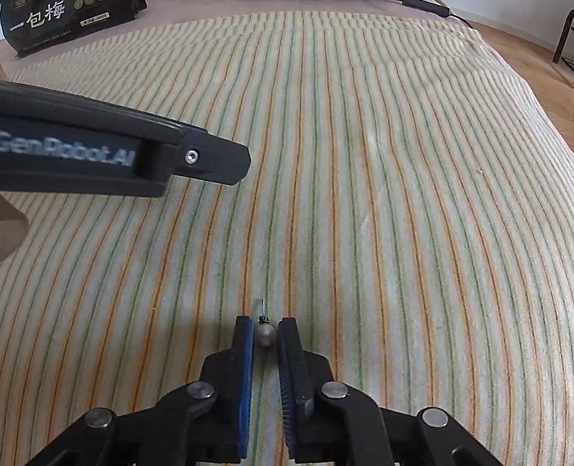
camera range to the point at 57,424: 9.3 cm
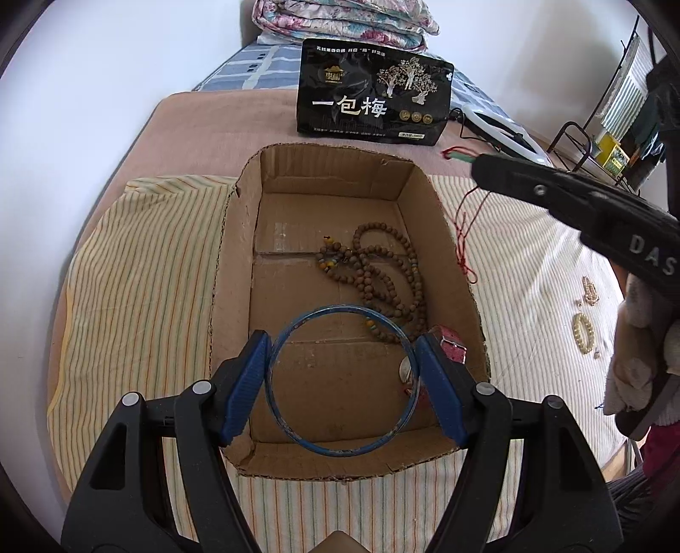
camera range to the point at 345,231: 25.8 cm
